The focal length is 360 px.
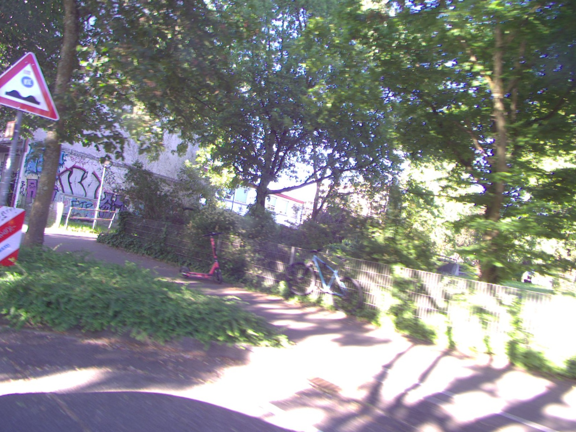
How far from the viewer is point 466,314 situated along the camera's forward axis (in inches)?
287

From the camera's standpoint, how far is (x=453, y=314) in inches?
274

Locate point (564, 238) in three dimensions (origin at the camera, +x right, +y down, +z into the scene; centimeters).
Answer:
(492, 39, 634)

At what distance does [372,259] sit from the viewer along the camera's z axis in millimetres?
8038

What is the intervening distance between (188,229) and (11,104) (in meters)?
6.42

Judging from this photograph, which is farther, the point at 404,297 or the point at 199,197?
the point at 199,197

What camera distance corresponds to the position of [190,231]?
10.4m

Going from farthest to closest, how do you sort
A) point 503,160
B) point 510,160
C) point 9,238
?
point 510,160 → point 503,160 → point 9,238

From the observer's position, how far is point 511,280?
8.06 meters

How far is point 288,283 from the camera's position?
8.07m

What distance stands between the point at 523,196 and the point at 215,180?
18392mm

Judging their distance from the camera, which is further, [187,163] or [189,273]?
[187,163]

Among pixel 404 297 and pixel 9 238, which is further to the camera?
pixel 404 297

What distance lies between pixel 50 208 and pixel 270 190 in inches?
441

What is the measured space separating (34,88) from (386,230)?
674 centimetres

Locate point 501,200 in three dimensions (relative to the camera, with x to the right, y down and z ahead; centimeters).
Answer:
(450, -31, 753)

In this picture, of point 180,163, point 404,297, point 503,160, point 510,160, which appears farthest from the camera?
point 180,163

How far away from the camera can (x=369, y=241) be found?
763 cm

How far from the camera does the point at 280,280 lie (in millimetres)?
8350

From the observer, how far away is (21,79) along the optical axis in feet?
15.1

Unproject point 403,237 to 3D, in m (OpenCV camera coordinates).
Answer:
(2.83, 0.52, 8.76)

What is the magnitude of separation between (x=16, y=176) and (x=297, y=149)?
1753 centimetres

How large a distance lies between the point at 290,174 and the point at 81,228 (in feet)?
33.6
